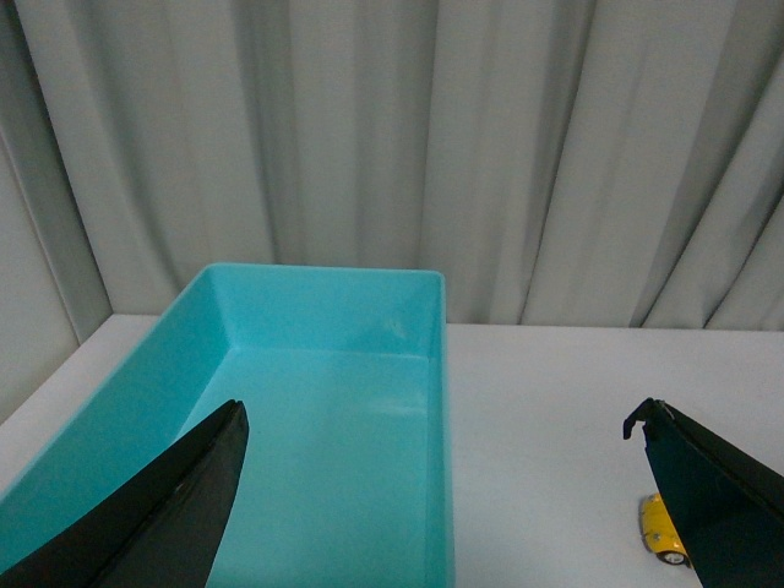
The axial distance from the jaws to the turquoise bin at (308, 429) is 244 millimetres.
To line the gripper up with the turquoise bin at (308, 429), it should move 83 millimetres left and 249 millimetres down.
